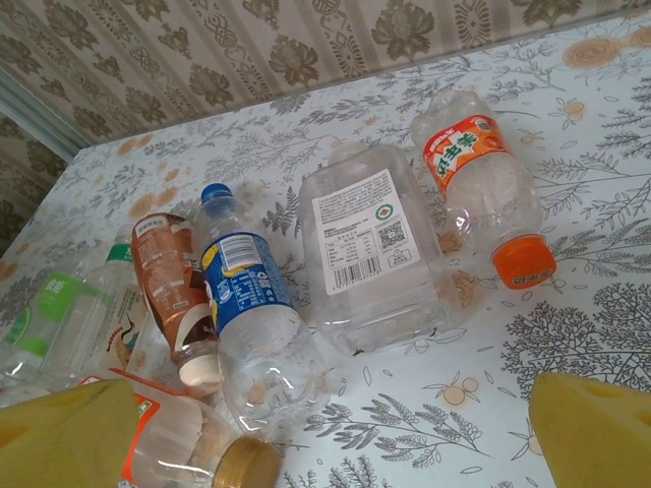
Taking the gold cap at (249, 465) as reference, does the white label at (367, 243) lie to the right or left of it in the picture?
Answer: right
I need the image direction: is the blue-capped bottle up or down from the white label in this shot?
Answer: down
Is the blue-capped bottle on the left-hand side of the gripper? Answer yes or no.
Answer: yes
